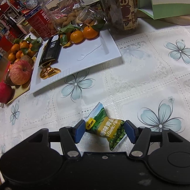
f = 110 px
The camera sees the green garlic-pea packet at [107, 128] at a depth of 14.2cm.
A string stretched from the white rectangular plate at [88, 55] to the green garlic-pea packet at [107, 128] would measure 18.5cm.
Between the black packet at [50, 50] and the surface at [171, 113], the distance is 34.4cm.
From the viewpoint of this photo, the white rectangular plate at [88, 55] is 25.6cm away.
The distance from the camera to the surface at [89, 2] is 15.4cm.
A straight line from the surface at [73, 11] to the surface at [154, 109] would be 47.0cm long.
